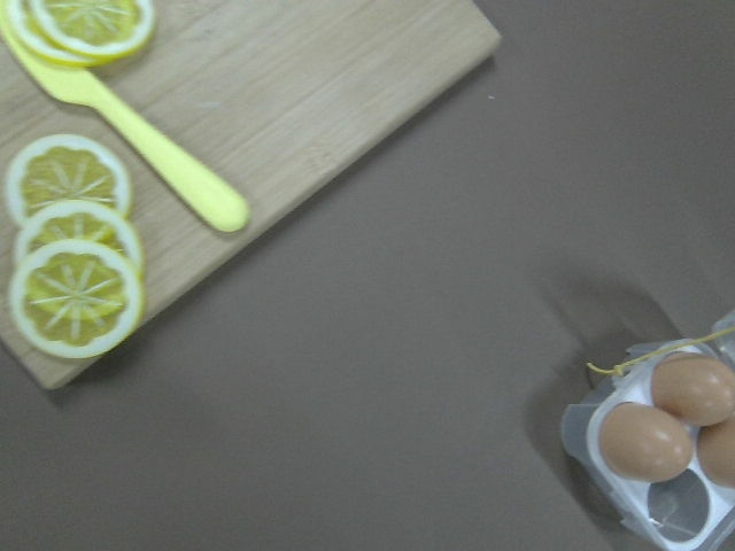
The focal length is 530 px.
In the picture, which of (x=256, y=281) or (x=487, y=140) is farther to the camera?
(x=487, y=140)

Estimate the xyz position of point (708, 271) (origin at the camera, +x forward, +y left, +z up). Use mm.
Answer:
(362, -231, 5)

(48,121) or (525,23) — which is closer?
(48,121)

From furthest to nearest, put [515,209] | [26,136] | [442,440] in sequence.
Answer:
[515,209] → [442,440] → [26,136]

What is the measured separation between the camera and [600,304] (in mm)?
342

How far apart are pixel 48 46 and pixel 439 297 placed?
244 mm

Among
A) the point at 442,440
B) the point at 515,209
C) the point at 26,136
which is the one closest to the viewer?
the point at 26,136

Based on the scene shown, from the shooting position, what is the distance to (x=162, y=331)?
28.7cm

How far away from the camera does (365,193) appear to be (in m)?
0.319

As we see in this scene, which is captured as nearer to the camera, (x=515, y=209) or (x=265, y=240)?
(x=265, y=240)

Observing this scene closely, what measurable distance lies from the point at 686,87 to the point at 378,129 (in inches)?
9.24

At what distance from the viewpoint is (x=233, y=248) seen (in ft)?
0.930

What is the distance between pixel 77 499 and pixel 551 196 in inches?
12.64

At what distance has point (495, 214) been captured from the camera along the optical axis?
335 mm

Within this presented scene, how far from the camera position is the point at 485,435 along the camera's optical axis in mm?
316

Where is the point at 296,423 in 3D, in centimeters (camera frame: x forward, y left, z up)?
(29.5, 3.9, -8.0)

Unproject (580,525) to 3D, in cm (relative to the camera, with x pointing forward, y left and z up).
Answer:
(32.0, -12.8, -14.8)

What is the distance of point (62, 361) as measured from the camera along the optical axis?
0.258 meters

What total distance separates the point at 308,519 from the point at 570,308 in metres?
0.201

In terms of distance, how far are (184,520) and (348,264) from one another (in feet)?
0.532

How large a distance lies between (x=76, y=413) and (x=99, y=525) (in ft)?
0.188

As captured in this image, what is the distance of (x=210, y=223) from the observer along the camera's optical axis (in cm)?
27.6

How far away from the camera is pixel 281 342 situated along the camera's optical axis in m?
0.299
